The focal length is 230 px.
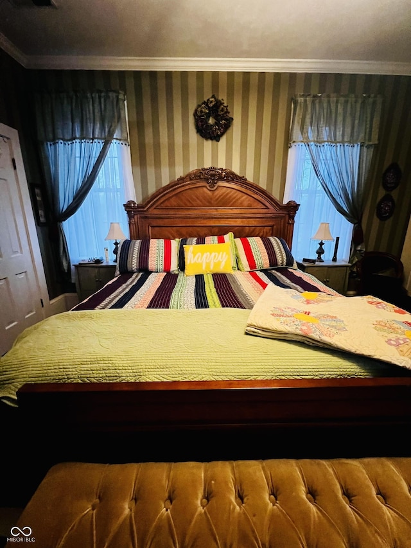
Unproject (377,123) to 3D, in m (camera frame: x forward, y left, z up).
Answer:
(2.51, -1.87, 1.63)

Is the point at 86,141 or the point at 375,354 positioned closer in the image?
the point at 375,354

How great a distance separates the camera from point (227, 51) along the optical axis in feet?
7.33

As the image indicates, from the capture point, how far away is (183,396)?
0.83 meters

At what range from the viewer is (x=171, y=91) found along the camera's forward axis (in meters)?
2.47

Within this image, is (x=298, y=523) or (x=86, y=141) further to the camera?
(x=86, y=141)

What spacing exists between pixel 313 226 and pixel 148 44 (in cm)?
252

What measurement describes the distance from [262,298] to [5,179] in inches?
103

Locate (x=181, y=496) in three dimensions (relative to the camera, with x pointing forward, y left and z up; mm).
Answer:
(741, 77, -712)

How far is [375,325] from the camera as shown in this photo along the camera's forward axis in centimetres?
102

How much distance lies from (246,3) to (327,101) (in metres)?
1.27

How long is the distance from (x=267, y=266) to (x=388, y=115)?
2.26 meters

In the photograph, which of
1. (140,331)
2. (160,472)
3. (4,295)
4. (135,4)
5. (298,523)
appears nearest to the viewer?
(298,523)

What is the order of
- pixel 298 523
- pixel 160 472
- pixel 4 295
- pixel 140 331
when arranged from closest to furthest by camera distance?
pixel 298 523 → pixel 160 472 → pixel 140 331 → pixel 4 295

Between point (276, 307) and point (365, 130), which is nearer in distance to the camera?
point (276, 307)

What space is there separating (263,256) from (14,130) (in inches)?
108

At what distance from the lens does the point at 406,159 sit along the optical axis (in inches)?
107

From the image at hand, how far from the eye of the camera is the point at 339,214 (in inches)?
112

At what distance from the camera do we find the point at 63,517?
70cm

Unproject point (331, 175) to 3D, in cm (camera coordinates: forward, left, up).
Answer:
(264, -143, 113)

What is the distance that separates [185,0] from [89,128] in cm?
141

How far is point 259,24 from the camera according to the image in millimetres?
1887

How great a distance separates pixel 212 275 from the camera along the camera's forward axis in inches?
83.1
